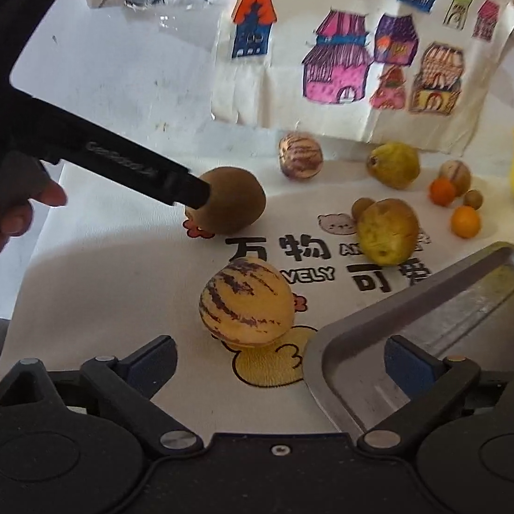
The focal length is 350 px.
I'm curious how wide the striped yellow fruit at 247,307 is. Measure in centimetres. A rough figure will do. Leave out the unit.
5

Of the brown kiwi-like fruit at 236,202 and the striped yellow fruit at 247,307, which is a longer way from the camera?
brown kiwi-like fruit

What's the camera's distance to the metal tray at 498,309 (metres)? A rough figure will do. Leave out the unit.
0.26

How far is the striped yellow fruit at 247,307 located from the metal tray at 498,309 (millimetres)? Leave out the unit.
227

